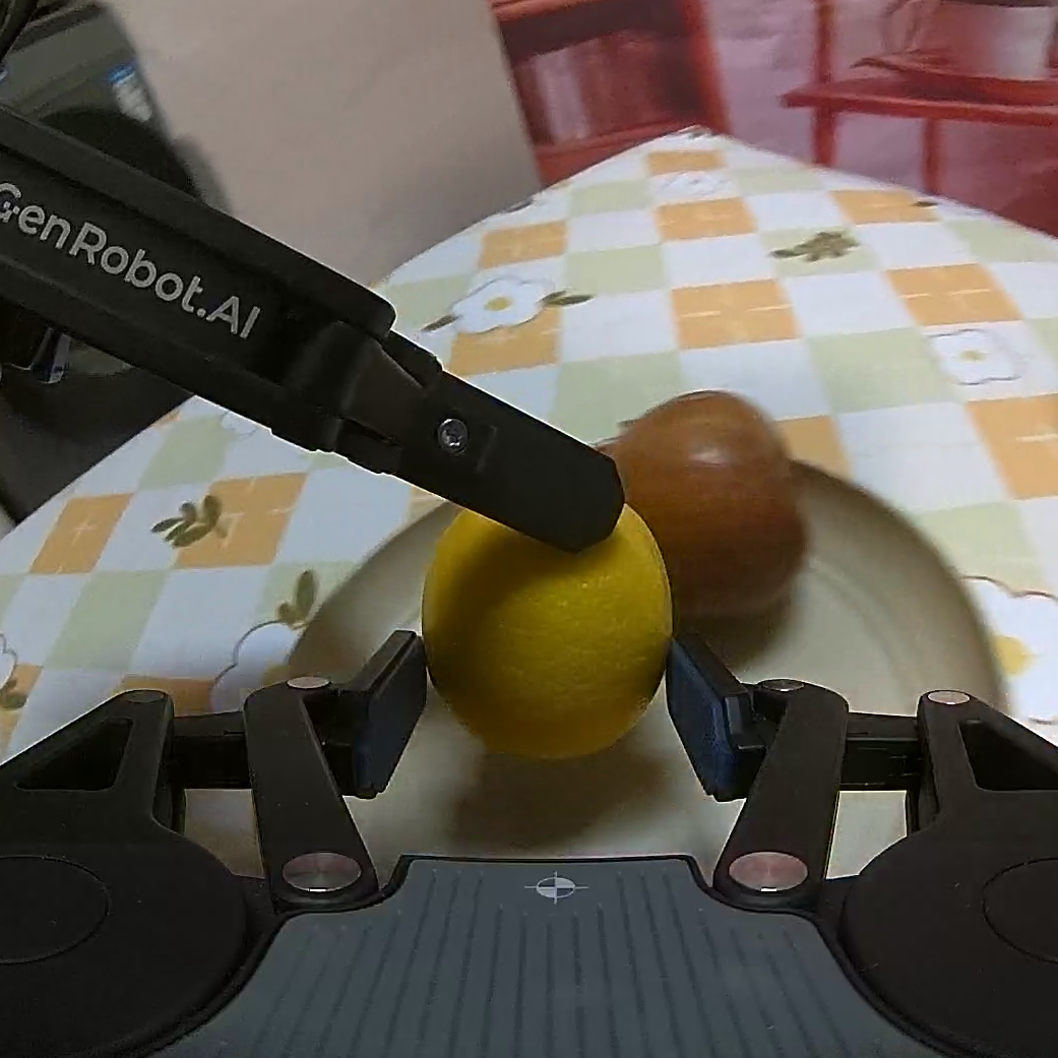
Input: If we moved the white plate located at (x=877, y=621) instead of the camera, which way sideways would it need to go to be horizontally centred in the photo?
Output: left
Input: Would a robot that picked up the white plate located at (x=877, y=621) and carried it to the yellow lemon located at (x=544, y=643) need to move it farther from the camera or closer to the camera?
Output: closer
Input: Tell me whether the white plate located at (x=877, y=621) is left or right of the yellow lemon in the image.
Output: right
